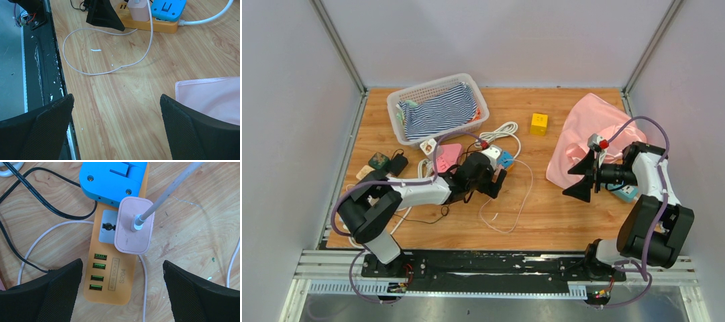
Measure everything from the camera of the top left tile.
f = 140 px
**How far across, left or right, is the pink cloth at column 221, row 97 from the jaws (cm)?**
18.1 cm to the right

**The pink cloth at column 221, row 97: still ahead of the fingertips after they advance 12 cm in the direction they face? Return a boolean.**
False

